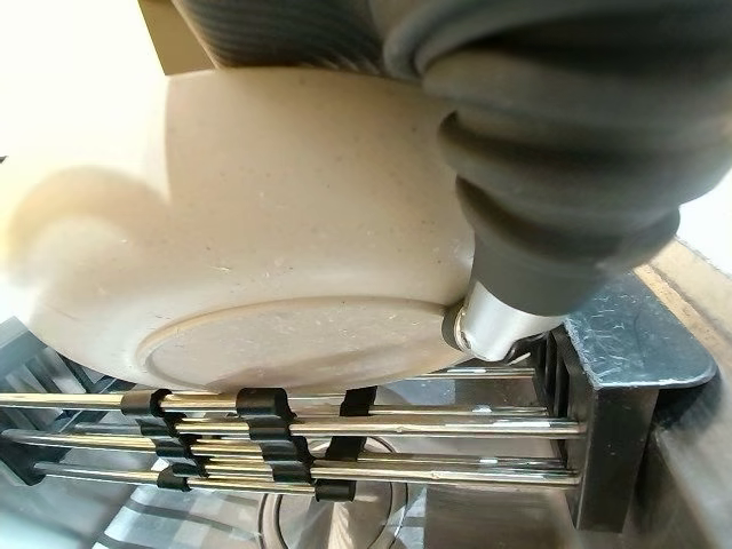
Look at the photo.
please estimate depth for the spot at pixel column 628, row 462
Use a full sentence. The spot at pixel column 628, row 462 appears at a camera distance of 12.6 cm.
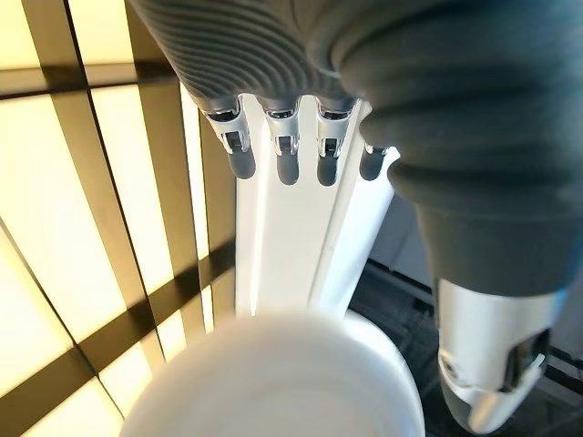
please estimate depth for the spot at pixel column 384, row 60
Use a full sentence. The spot at pixel column 384, row 60 appears at a camera distance of 6.2 cm.
